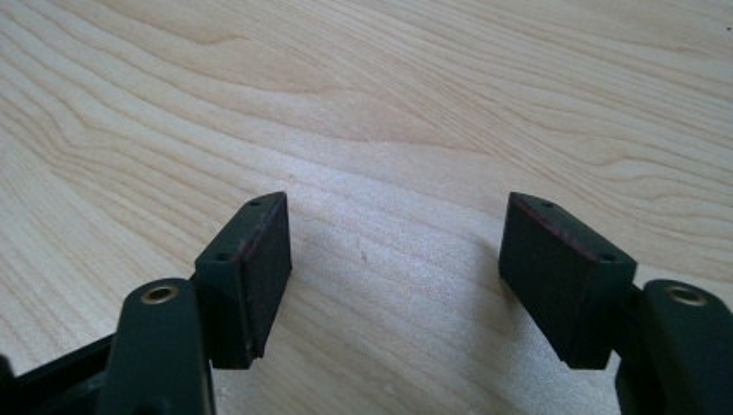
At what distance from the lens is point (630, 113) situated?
0.142 m

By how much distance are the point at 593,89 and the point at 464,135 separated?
0.059 metres

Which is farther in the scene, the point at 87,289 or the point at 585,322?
the point at 87,289

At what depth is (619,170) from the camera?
0.430 ft

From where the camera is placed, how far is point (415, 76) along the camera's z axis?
15.0 cm

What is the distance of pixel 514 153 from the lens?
0.439ft

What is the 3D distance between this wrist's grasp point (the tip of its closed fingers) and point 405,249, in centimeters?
0.9

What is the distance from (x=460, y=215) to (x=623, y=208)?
0.055m

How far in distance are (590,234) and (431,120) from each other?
0.257 ft

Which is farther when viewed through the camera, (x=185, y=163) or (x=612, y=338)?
(x=185, y=163)

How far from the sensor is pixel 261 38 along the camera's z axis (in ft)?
0.519

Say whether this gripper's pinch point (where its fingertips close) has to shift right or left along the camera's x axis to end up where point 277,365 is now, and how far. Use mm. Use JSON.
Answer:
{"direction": "left", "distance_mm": 33}

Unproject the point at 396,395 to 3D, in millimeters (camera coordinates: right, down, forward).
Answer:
(8, 49, 98)

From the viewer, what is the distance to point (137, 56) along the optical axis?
15.2 cm

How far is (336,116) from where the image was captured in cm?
14.0

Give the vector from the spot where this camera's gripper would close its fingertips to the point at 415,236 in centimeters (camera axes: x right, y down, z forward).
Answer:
(0.7, 0.3, 0.7)

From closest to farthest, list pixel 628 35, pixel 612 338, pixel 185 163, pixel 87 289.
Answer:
pixel 612 338 → pixel 87 289 → pixel 185 163 → pixel 628 35

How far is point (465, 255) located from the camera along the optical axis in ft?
0.382

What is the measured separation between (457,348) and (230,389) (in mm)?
62

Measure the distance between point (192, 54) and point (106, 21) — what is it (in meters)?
0.046

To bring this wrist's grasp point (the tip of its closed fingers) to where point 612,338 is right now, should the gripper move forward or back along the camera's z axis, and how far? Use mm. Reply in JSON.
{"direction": "back", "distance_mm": 44}

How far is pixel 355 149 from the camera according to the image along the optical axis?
0.438 feet

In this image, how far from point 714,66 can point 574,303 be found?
153 mm

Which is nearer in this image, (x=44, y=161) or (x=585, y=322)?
(x=585, y=322)

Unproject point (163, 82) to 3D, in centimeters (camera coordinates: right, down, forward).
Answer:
(-7.9, -4.9, 14.6)

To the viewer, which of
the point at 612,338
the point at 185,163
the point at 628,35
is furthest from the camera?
the point at 628,35

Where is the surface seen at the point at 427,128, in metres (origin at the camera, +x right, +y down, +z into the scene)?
(0.023, -0.029, 0.138)
